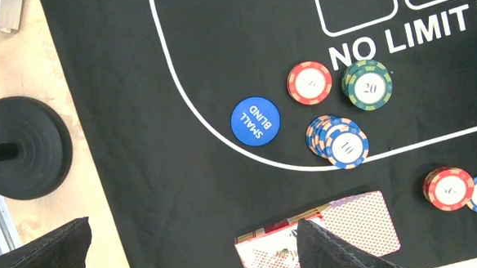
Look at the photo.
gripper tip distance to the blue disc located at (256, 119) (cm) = 22.0
